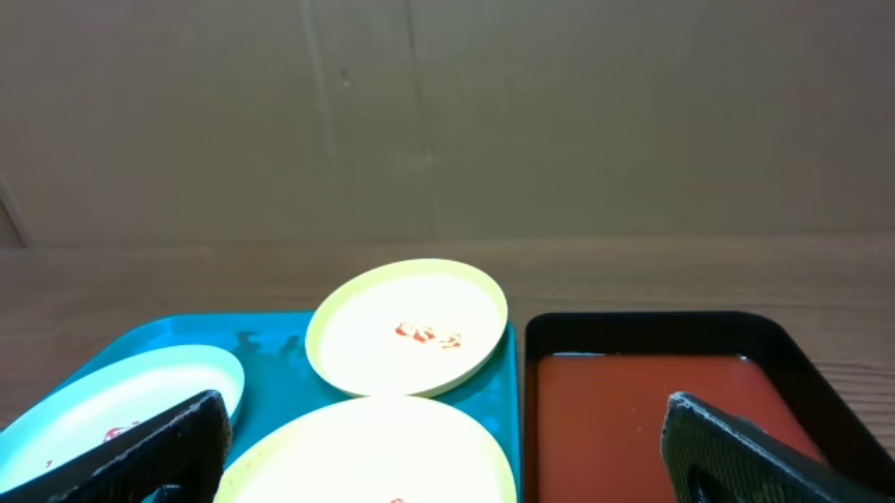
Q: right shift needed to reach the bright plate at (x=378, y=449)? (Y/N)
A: N
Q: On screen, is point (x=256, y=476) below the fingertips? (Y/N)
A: Y.
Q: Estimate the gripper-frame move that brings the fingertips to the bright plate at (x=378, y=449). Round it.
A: Go 5 centimetres left, 18 centimetres down and 15 centimetres forward.
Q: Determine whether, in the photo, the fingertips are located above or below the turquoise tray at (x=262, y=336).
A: In the photo, the fingertips are below the turquoise tray at (x=262, y=336).
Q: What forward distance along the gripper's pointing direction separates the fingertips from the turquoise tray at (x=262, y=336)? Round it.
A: That'd be 32 centimetres.
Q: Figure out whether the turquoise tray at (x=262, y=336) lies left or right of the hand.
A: My answer: left.
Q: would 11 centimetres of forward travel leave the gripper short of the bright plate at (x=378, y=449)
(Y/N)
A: Y
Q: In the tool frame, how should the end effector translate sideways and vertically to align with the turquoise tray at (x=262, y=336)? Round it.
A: It's 19 centimetres left and 21 centimetres down.
